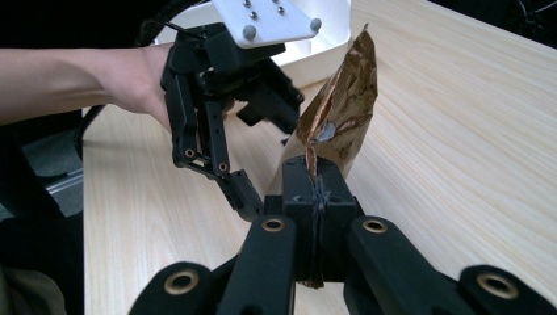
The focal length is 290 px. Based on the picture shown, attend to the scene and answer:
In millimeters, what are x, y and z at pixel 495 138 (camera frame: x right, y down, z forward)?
(224, -20, 289)

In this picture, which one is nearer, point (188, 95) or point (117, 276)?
point (188, 95)

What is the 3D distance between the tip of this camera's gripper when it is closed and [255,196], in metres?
0.085

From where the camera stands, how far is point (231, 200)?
0.199 meters

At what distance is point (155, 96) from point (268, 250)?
193mm

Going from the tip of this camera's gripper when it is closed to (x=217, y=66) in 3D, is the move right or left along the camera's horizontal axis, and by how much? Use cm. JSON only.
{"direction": "left", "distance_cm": 4.7}

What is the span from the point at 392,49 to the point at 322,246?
0.417 meters

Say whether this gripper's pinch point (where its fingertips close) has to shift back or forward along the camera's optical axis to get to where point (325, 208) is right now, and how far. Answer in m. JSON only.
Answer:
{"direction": "back", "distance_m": 0.033}

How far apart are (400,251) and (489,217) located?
235mm

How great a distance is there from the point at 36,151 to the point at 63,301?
4.362 ft

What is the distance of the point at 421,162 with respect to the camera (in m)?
0.283

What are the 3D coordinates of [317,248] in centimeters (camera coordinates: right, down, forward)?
(1.1, 2.6, 8.2)

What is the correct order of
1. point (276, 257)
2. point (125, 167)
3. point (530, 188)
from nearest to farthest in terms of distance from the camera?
point (276, 257)
point (530, 188)
point (125, 167)

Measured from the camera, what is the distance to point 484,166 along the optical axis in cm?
27.1

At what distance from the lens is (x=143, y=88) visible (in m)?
0.221

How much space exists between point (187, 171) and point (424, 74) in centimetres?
32.4

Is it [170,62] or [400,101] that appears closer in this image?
[170,62]

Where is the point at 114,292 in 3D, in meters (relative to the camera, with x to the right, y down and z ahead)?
(-0.141, 0.116, 0.245)

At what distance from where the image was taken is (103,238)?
0.282m

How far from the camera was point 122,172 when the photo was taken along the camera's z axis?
33.5 centimetres

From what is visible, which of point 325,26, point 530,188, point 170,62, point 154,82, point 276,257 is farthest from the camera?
point 325,26

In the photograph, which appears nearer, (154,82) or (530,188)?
(154,82)

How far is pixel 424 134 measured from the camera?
30.5cm

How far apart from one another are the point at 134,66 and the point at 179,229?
0.498 feet

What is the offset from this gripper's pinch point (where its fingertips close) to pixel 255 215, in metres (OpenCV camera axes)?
(-0.024, 0.031, 0.080)

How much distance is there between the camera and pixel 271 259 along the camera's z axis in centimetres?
6.0

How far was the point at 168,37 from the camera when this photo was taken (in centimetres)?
39.4
